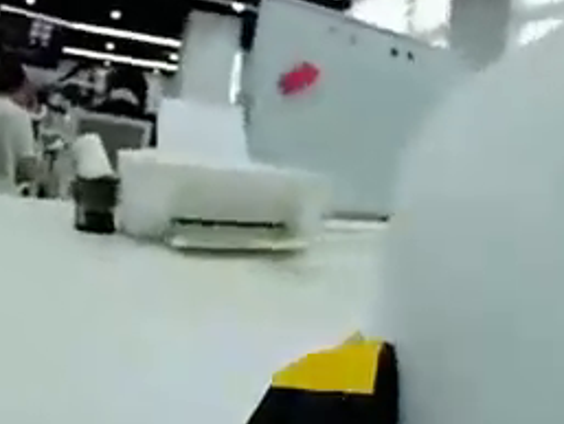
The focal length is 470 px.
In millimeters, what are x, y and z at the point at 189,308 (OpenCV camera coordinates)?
(-110, 114, 529)

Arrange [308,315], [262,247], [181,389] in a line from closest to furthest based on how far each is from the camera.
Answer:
[181,389] < [308,315] < [262,247]

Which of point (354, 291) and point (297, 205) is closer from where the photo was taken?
point (354, 291)

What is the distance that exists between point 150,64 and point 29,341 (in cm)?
551.2

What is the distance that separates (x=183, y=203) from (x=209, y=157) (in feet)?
0.896

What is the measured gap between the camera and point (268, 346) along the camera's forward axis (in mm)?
454

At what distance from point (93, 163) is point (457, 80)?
1.254 m

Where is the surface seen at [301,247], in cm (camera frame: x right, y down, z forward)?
(3.6, 6.6, 86.7)

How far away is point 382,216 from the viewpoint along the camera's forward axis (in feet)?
4.725

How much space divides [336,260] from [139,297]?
1.351 feet

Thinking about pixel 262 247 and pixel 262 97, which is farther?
pixel 262 97

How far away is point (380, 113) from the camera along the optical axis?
1.376 metres

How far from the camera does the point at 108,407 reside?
0.993 ft

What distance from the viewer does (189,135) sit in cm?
109.1

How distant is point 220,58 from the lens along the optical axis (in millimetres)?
4961

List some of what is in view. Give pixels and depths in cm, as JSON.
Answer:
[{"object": "white printer", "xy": [216, 196], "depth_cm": 86.8}, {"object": "small dark bottle", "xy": [95, 190], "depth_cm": 80.0}, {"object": "whiteboard", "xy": [343, 93], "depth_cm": 130.9}]

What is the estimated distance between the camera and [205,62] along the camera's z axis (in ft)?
16.102

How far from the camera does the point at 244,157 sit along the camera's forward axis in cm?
113.5
